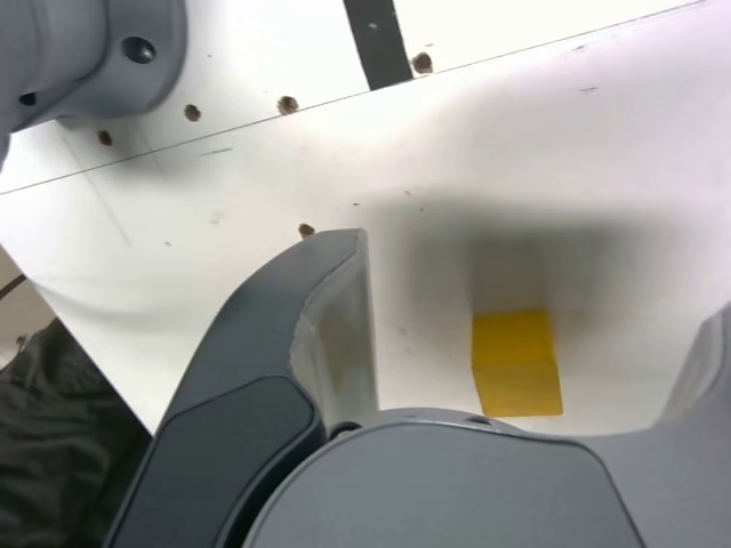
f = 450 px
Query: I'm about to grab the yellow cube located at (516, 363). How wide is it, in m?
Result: Close to 0.040 m.
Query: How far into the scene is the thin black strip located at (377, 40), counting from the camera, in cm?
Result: About 18.5 cm from the camera.
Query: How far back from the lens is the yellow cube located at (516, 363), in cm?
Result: Looks like 21.9 cm.
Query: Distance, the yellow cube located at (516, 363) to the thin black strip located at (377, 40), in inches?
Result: Just about 6.4 in.
